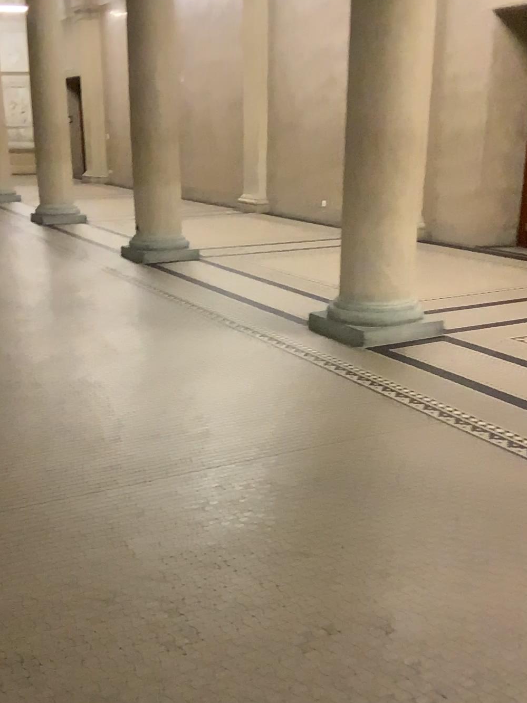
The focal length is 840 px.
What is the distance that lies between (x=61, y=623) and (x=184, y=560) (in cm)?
54

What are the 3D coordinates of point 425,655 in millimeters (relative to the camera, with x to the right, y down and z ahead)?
(476, 889, 2442)

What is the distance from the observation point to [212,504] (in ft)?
11.2

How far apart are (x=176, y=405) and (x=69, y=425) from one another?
1.98 ft

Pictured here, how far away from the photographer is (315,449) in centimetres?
399

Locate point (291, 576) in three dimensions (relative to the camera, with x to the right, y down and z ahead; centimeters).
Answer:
(10, 77, 287)

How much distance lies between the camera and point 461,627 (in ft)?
8.47

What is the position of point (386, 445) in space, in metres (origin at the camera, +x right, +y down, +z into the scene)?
(0.59, 0.45, 4.06)

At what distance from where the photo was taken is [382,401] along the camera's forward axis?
4674mm

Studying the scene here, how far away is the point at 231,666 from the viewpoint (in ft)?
7.78

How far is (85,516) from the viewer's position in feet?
10.7

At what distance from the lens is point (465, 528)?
3.23 m

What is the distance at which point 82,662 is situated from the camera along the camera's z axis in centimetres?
237

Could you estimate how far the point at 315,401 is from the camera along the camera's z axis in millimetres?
4642
